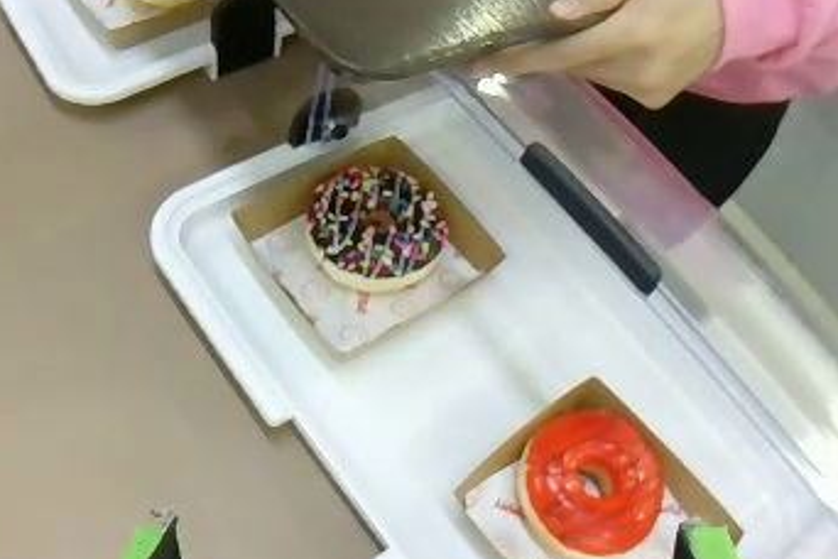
Operator: When handing tools across in bottom-to-top image order, which of the rainbow-sprinkled chocolate donut at (373, 221) or the red-glazed donut at (586, 447) passes over last?
Robot: the rainbow-sprinkled chocolate donut
Operator: Is the horizontal gap from the box at (280, 202) to the left edge bigger than half the image width?
Robot: no
Operator: Sweeping sideways from the photo's centre, which direction gets you to the red-glazed donut at (586, 447) before you hit the edge, right or left?
Robot: right
Operator: Sweeping your eyes across the image from right to left, which do you reach first, the rainbow-sprinkled chocolate donut at (373, 221) or the red-glazed donut at (586, 447)?
Robot: the red-glazed donut
